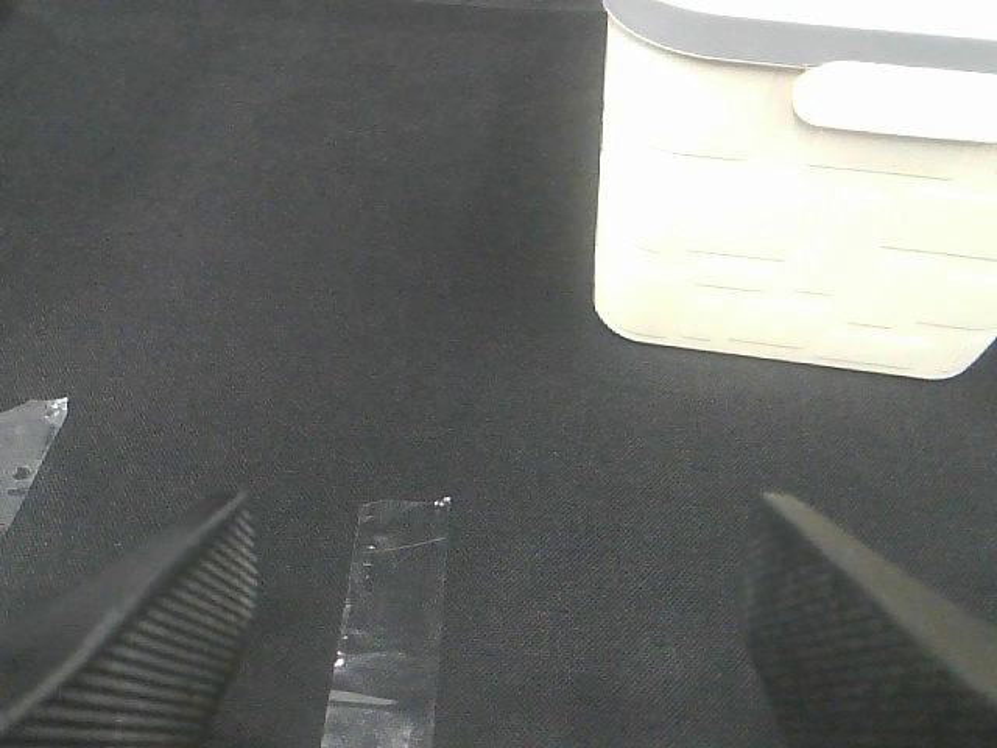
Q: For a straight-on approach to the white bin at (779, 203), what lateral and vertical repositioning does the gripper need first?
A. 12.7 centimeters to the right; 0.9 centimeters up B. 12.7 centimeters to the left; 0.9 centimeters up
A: A
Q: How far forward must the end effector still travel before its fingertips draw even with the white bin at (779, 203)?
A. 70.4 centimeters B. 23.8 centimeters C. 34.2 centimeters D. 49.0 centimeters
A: B
